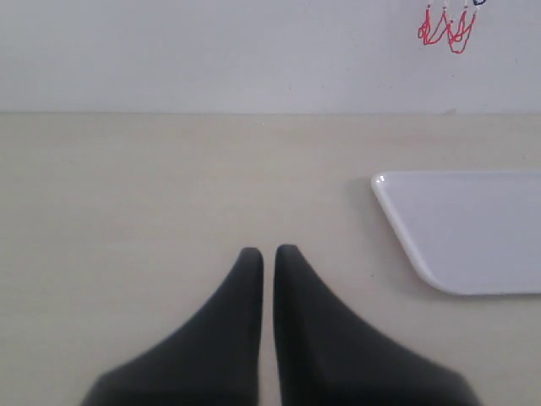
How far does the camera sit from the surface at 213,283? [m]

0.367

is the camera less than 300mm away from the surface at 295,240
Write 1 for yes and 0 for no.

0

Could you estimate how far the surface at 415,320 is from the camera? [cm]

33.9

